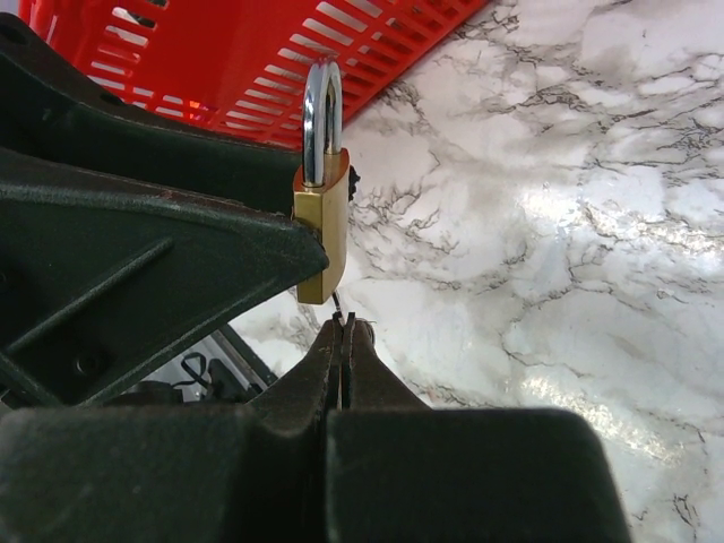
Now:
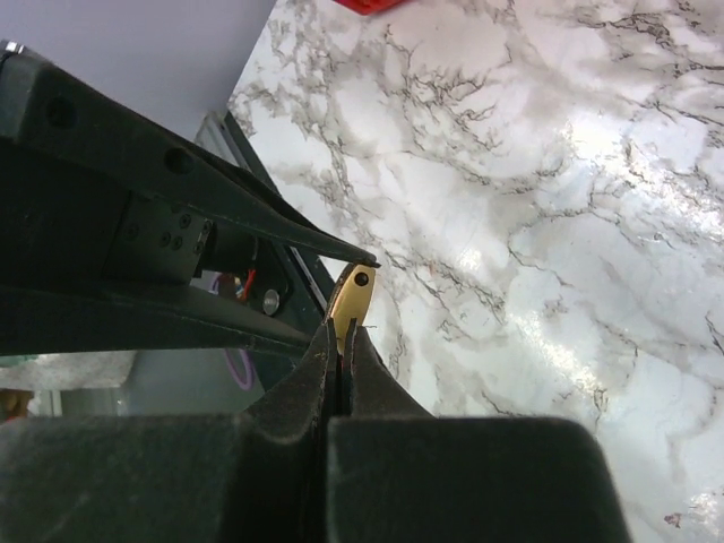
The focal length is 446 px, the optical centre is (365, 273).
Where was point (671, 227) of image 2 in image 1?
[671, 281]
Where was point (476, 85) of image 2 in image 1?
[414, 195]
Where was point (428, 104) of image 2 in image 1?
[374, 226]
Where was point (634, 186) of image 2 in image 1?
[610, 248]
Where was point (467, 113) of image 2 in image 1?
[415, 223]
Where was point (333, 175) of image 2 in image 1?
[302, 321]
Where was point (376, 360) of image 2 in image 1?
on the gripper
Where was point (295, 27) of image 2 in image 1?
hidden
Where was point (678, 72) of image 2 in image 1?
[604, 128]
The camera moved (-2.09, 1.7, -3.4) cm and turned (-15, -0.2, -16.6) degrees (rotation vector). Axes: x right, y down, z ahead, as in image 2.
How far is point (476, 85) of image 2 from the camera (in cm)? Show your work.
Match in image 1: (414, 195)
Lens distortion: small
With the camera's turn undone = (414, 195) rotated by (15, 0.2, 16.6) degrees = (459, 87)
Parallax in x = 459 - 476 = -17 px
Pixels from centre = 459 - 365 = 94 px
Depth = (focal length * move right - pixels from centre * move ahead) / parallax = (446 * (-2.09) - 94 * (-3.4)) / (-17) = (-932.14 - (-319.6)) / (-17) = -612.54 / (-17) = 36.0 cm
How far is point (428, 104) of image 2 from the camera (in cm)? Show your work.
Match in image 1: (374, 226)
Lens distortion: small
With the camera's turn undone = (374, 226) rotated by (15, 0.2, 16.6) degrees = (408, 109)
Parallax in x = 408 - 428 = -20 px
Pixels from centre = 408 - 365 = 43 px
Depth = (focal length * move right - pixels from centre * move ahead) / parallax = (446 * (-2.09) - 43 * (-3.4)) / (-20) = (-932.14 - (-146.2)) / (-20) = -785.94 / (-20) = 39.3 cm
